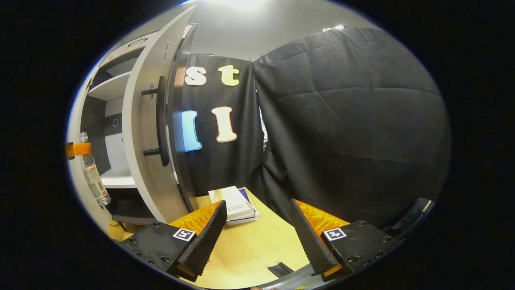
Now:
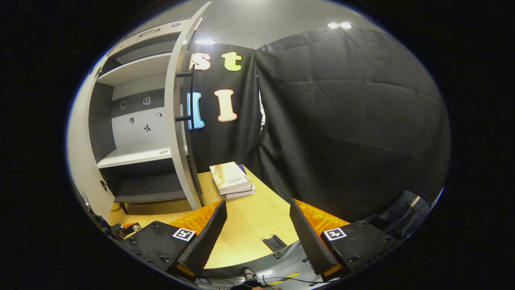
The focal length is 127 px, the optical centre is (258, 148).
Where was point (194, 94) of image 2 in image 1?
[189, 112]
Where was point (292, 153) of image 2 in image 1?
[298, 173]
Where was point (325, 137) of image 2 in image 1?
[334, 154]
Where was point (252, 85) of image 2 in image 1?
[251, 101]
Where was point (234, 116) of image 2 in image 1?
[234, 135]
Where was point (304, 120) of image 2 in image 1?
[310, 136]
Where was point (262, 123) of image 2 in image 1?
[264, 142]
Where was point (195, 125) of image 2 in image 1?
[190, 147]
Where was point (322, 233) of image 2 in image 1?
on the gripper
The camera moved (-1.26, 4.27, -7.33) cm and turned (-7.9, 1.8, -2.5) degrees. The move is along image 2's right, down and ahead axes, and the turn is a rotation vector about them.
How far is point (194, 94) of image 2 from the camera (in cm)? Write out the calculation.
In image 1: (189, 112)
Lens distortion: too large to triangulate
Depth ≈ 73.2 cm
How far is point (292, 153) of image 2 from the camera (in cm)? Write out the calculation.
In image 1: (298, 173)
Lens distortion: small
Without the rotation = (298, 173) rotated by (7.9, -1.8, 2.5) degrees = (292, 157)
Disparity in y = 157 - 153 = 4 px, too small to triangulate
Depth ≈ 90.3 cm
